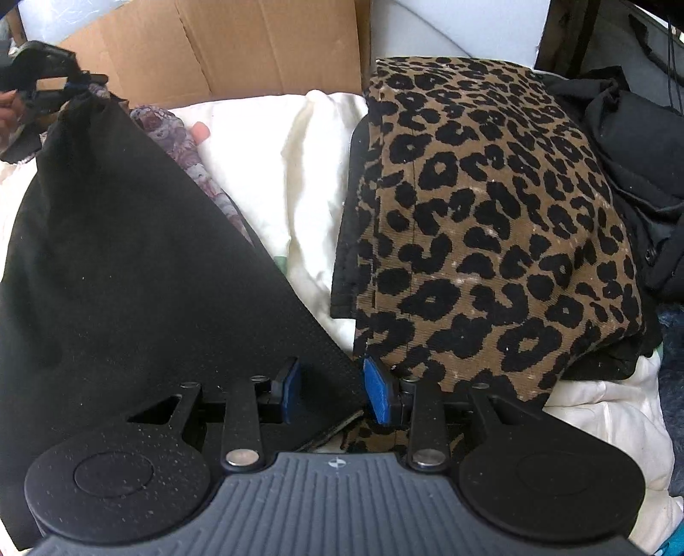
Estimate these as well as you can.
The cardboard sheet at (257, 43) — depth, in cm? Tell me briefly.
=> Maybe 29.1 cm.
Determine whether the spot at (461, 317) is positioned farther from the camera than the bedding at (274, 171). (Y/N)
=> N
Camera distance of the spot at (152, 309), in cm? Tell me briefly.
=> Roughly 16.1 cm from the viewpoint.
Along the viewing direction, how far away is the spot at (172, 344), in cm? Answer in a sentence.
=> It's 15.2 cm away.
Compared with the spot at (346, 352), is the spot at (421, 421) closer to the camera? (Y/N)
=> Y
